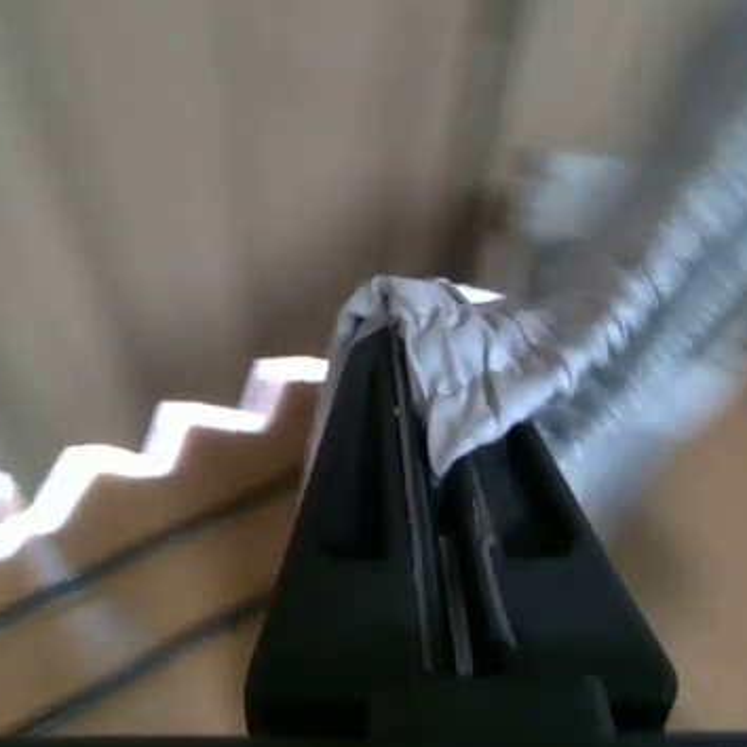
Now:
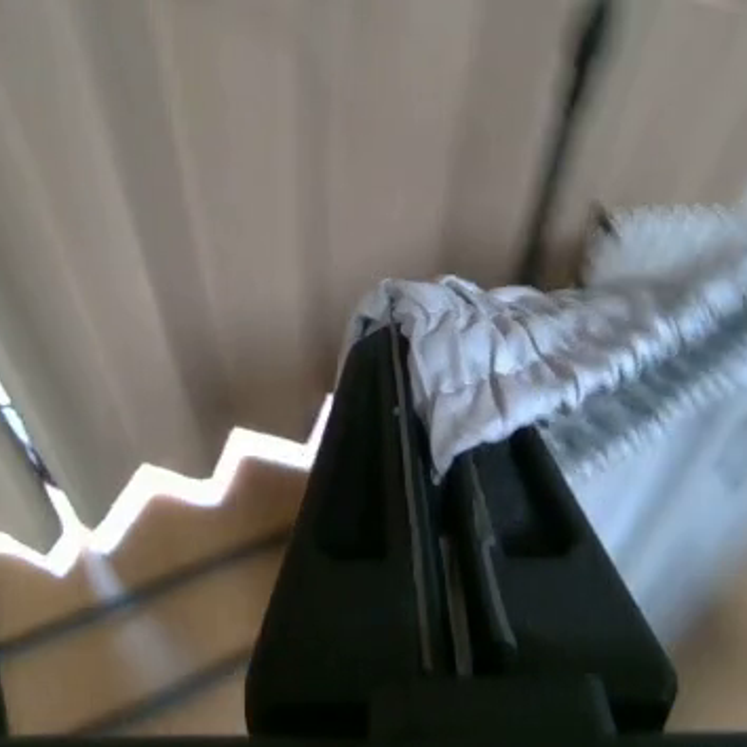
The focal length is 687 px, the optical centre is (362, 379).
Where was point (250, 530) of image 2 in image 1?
[200, 501]
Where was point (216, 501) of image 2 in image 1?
[163, 474]
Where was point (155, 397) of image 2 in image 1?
[82, 372]
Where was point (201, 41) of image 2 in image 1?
out of view
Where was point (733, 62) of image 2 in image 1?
out of view
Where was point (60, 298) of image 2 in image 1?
out of view
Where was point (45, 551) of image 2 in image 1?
out of view
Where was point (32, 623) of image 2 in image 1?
out of view
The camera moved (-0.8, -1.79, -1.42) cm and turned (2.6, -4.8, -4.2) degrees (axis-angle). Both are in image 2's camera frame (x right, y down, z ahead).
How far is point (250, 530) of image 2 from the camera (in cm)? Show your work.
In image 1: (200, 501)
Lens distortion: small
With the camera's turn undone = (200, 501) rotated by (-2.6, 4.8, 4.2) degrees = (249, 521)
Shift in y = 521 - 530 = -9 px, too small to triangulate
Estimated depth ≈ 112.2 cm
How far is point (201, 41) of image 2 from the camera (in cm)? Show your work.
In image 1: out of view, so can't triangulate
Estimated depth ≈ 67.8 cm
